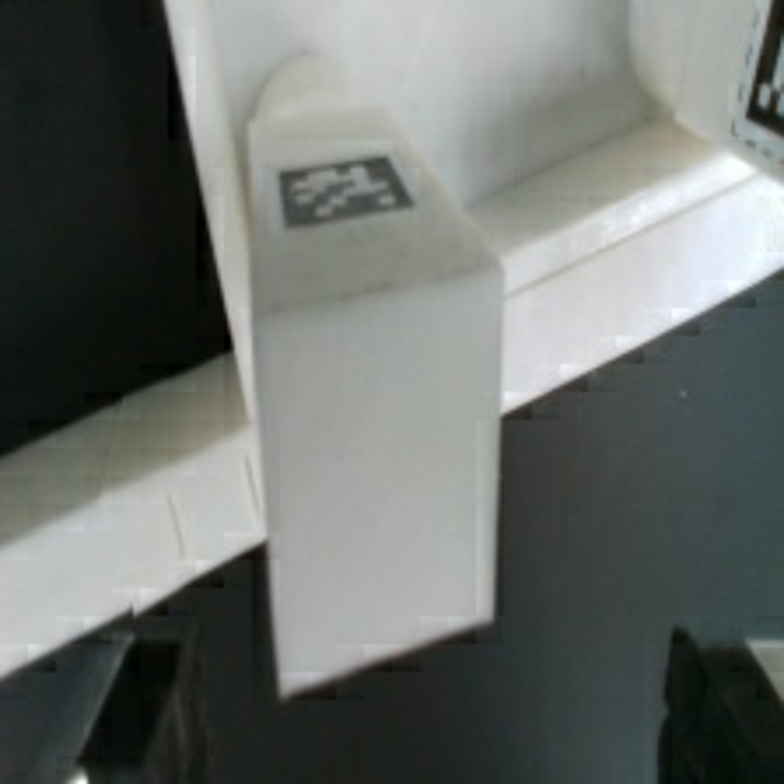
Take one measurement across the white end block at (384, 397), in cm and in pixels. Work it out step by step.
Actual size ≈ 3.0 cm
Edges: (261, 403), (499, 393)
Size in pixels = √((499 − 261)² + (403 − 393)²) = 238 px
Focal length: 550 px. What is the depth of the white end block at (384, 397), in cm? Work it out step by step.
Depth = focal length × actual size / size in pixels = 550 × 3.0 / 238 = 6.9 cm
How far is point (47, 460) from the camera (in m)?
0.15
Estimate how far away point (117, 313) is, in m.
0.16
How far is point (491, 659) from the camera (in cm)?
22.7
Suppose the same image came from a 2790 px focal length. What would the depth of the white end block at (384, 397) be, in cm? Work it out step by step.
Depth = focal length × actual size / size in pixels = 2790 × 3.0 / 238 = 35.2 cm
